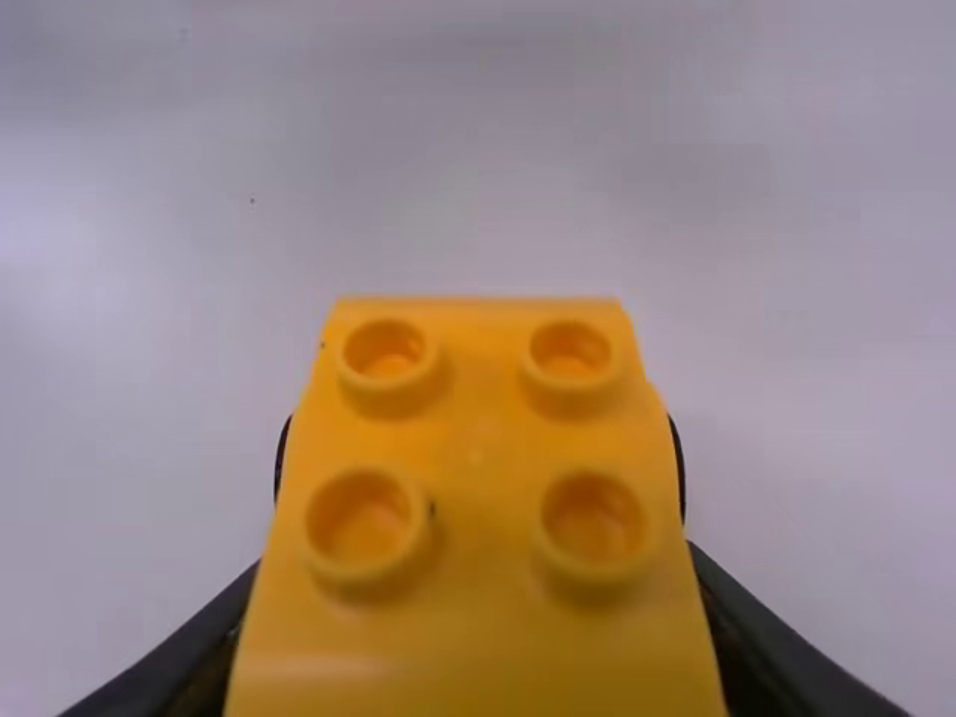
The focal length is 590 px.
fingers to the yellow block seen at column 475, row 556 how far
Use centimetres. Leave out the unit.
3.8
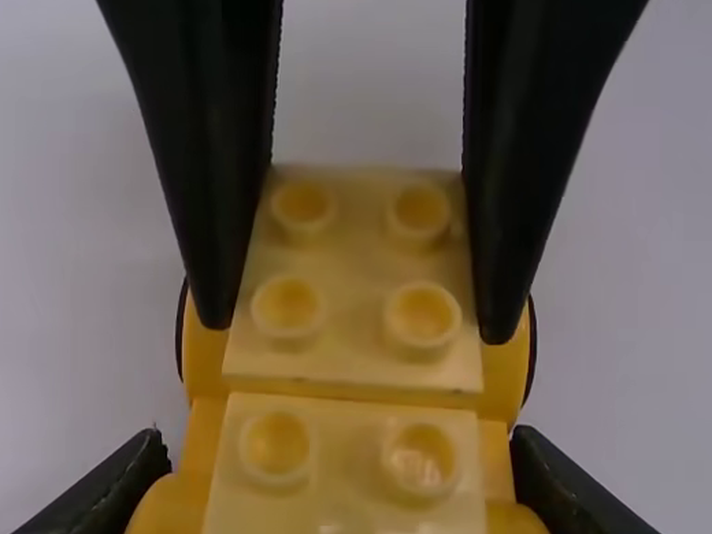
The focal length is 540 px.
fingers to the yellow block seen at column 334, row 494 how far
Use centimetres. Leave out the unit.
3.9
